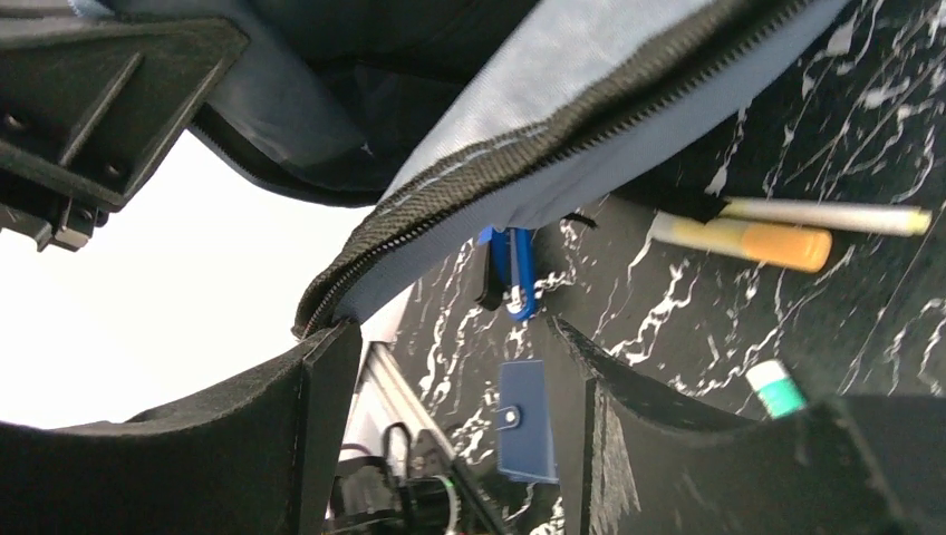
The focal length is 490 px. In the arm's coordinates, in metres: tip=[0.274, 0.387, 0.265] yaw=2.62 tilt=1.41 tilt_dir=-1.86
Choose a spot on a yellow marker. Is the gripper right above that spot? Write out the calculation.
Yellow marker: at (783, 245)
Going straight down, the gripper lands at: (448, 329)
Offset right in the image ≈ 0.018 m
Offset up in the image ≈ 0.087 m
Image right, in the arm's axes = (cos(yaw), sin(yaw)) = (cos(2.62), sin(2.62)) = (-0.867, 0.498)
Image up, in the arm's axes = (-sin(yaw), cos(yaw)) = (-0.498, -0.867)
Move = offset right * image right + offset up * image up = 0.018 * (-0.867, 0.498) + 0.087 * (-0.498, -0.867) = (-0.059, -0.066) m
New position = tip + move = (0.274, 0.387) + (-0.059, -0.066) = (0.215, 0.321) m
Length of the move = sqrt((-0.059)^2 + (-0.066)^2) = 0.089 m
Lined up (within 0.02 m)? 0.089 >= 0.02, so no
